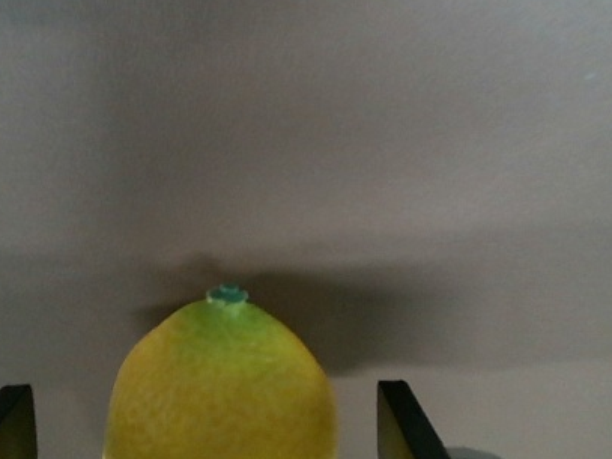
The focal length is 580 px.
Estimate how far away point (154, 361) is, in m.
0.140
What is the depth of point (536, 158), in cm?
13.9
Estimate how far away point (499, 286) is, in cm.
15.6
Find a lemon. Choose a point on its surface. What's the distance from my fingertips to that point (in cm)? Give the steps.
Where the fingertips would meet: at (207, 390), depth ≈ 16.4 cm
Lemon: at (220, 435), depth ≈ 12.6 cm
Ahead = object depth - fingertip depth = 12.6 - 16.4 = -3.8 cm
Right of the fingertips ≈ 0.5 cm
Down from the fingertips ≈ -0.4 cm
Total distance = √(ahead² + right² + down²) = √((-3.8)² + 0.5² + (-0.4)²) = 3.9 cm
